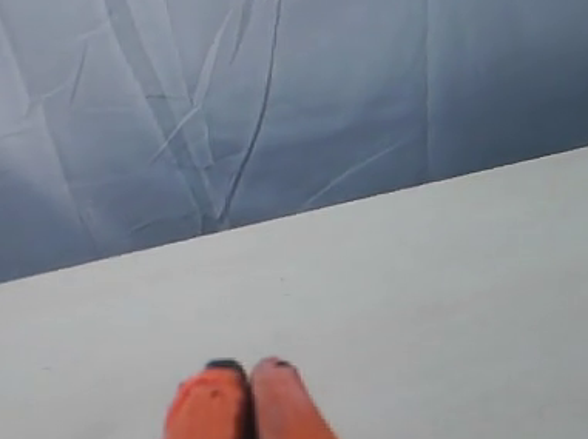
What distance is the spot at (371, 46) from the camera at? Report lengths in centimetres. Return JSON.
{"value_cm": 81.1}
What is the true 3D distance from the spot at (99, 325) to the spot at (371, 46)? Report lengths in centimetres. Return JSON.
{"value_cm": 40.9}
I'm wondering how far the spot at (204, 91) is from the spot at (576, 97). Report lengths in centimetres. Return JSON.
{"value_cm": 44.5}
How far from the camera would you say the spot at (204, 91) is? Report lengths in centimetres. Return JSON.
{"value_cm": 78.6}
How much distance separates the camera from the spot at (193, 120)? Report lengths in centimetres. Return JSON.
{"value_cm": 80.1}
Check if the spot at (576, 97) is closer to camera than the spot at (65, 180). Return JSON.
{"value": false}
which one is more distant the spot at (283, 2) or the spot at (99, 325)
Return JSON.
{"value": "spot at (283, 2)"}
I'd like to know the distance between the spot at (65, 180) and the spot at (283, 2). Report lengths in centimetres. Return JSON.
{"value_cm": 29.4}
